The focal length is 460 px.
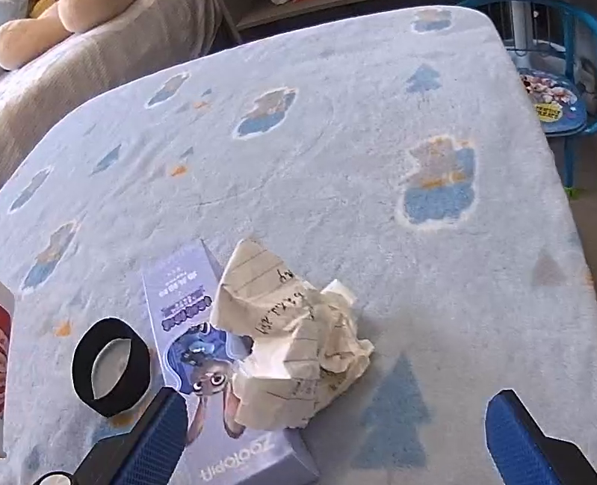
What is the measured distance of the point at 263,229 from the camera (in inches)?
11.84

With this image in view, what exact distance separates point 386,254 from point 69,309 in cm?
23.8

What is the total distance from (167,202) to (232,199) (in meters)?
0.066

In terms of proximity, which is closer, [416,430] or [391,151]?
[416,430]

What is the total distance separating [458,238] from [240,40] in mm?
1237

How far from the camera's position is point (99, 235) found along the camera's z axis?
0.375 meters

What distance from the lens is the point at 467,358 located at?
0.190 meters

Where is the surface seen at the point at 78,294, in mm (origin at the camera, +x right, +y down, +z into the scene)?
(-172, 38, 327)

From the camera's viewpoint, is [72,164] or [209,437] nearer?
[209,437]

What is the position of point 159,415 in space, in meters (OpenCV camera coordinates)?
(-0.033, 0.040, 0.099)

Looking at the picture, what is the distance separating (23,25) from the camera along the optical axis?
1158 mm

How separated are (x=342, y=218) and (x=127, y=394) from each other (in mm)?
164

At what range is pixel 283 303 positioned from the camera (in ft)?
0.596

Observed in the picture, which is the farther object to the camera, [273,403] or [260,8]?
[260,8]

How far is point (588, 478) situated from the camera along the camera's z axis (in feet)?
0.219

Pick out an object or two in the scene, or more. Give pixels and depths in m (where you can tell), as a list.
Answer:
- black lid (112, 367)
- crumpled paper (296, 337): 0.169 m
- purple box (226, 394)

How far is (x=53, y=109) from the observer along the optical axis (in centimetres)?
84.8

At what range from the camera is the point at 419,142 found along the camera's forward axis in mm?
312
